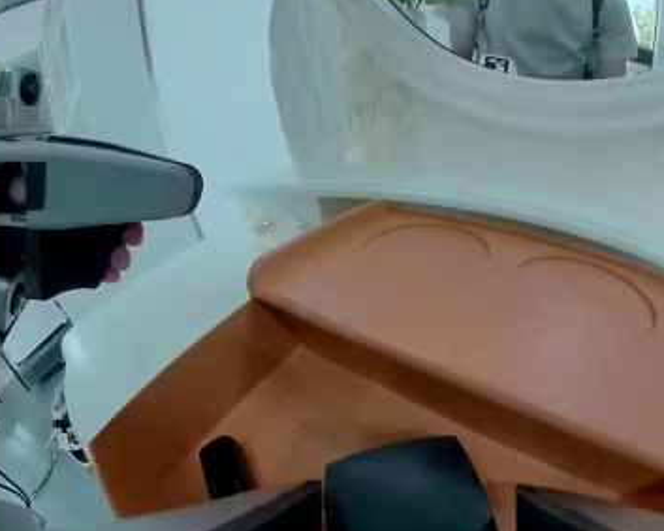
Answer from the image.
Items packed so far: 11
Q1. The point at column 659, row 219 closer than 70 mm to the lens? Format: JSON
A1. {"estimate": false}

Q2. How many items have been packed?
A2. 11 items

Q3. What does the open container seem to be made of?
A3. Plastic

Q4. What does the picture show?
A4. An open orange container with a small black object inside sits on a white surface below a mirror, with a hand holding a grey and black device at the left.

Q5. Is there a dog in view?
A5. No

